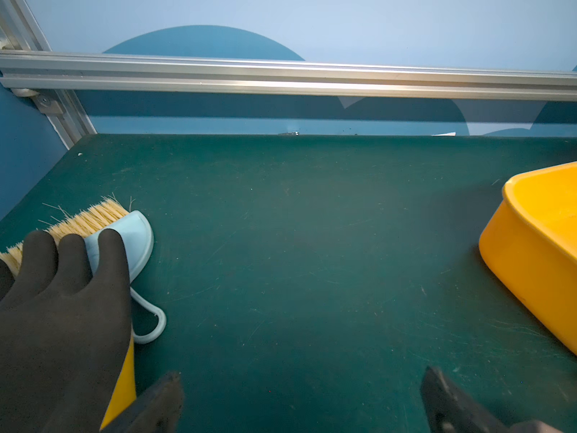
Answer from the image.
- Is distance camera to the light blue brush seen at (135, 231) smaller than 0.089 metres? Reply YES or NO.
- NO.
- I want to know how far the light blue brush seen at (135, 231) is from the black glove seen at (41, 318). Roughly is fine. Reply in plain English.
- approx 0.08 metres
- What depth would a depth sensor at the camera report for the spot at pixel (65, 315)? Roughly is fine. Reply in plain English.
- It's 0.15 metres away.
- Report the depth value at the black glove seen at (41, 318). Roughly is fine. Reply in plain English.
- It's about 0.14 metres away.
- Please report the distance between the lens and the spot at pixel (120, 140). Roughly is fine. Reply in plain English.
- I'd say 0.35 metres.
